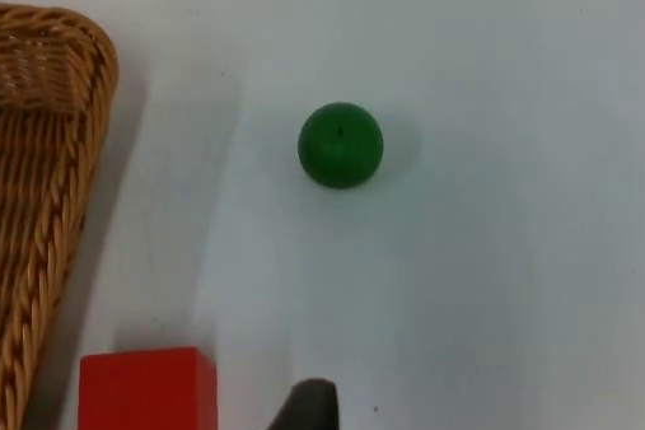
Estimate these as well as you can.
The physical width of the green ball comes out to 0.04 m.
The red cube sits 0.33 m from the camera.
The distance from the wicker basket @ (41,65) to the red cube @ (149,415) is 0.19 m.
